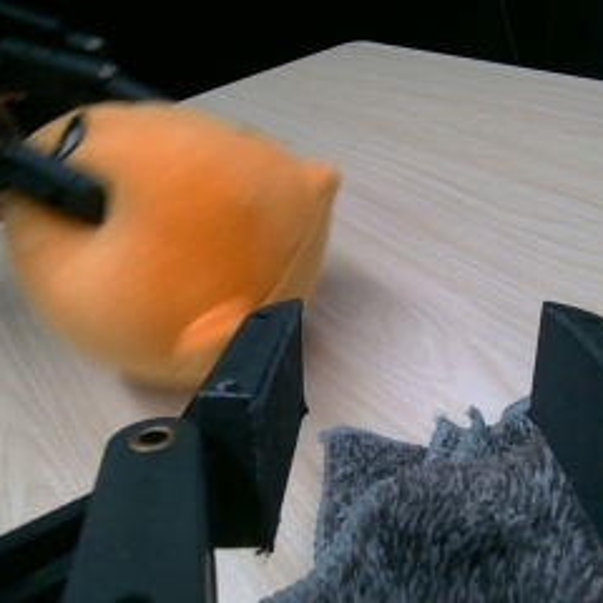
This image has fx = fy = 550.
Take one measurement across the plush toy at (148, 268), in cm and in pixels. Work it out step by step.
Real size ≈ 10.7 cm
Edges: (108, 365), (211, 120)
Size in the image = √((211 - 108)² + (365 - 120)²) = 266 px
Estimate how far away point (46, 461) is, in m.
0.24
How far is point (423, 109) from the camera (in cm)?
51.4
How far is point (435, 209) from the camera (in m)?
0.36
